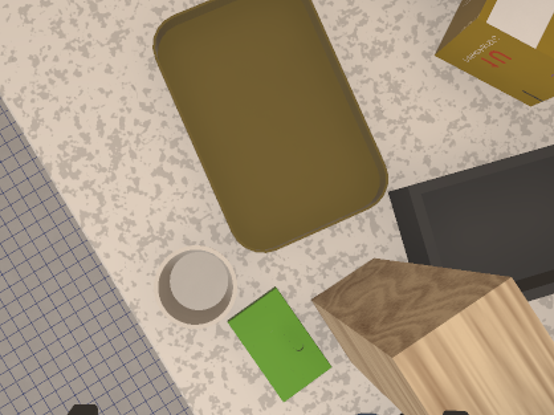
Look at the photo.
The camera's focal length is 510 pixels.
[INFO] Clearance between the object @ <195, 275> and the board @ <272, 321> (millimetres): 11
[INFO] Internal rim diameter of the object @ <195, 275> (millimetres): 47
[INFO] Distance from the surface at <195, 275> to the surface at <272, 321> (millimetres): 64
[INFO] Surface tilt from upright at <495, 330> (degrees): 90
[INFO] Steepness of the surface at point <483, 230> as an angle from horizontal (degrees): 0
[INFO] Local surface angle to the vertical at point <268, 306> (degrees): 90
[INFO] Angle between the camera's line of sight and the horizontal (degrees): 83
